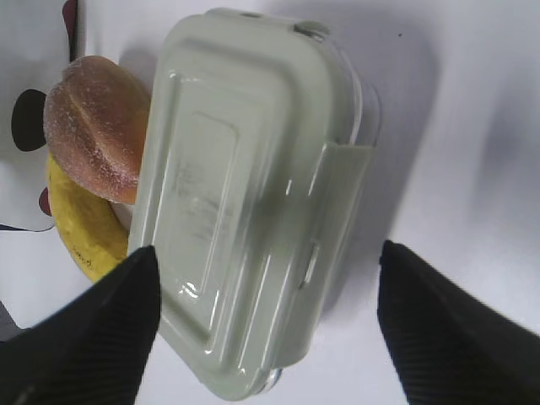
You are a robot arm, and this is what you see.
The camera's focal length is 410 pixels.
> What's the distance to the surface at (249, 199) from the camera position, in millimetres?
Maybe 144 mm.
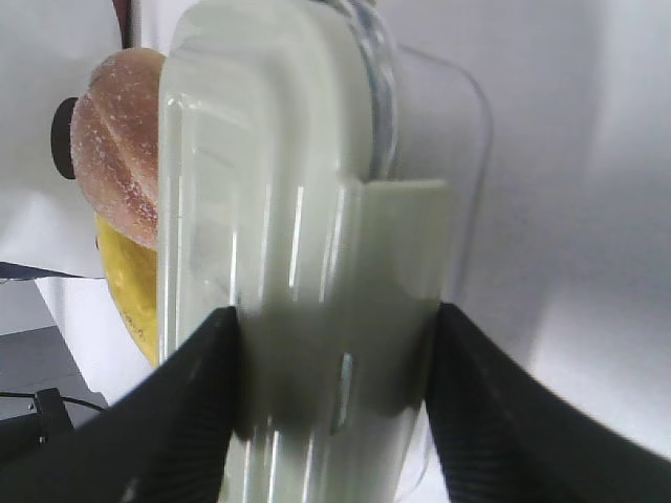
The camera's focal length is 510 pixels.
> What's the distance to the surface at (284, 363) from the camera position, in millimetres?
Maybe 103 mm.
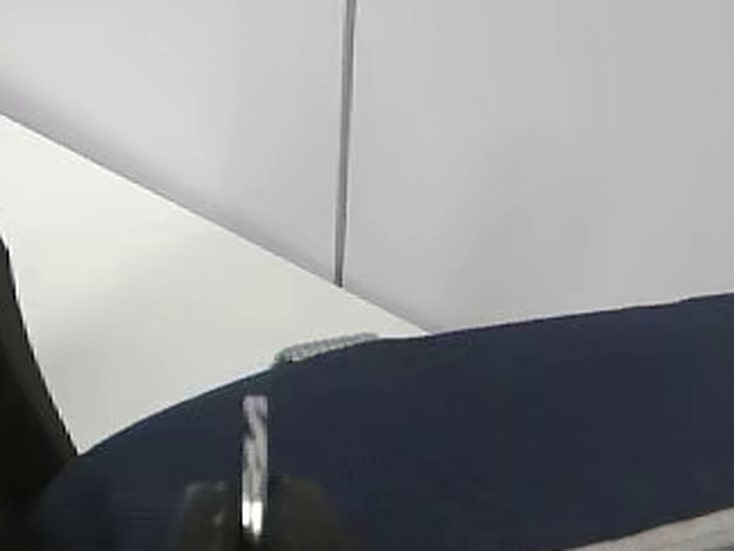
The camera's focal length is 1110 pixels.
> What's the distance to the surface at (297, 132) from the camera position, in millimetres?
Maybe 575 mm.
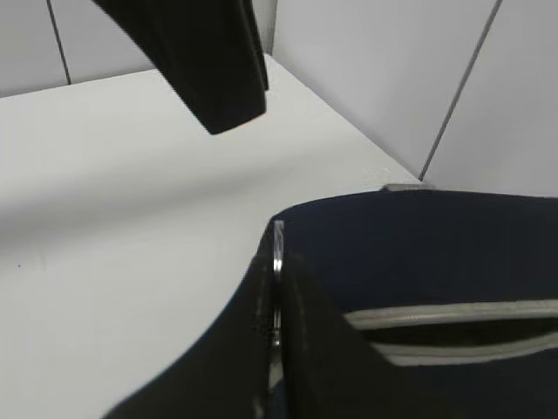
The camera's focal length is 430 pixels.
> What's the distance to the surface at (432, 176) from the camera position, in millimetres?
Maybe 554 mm.
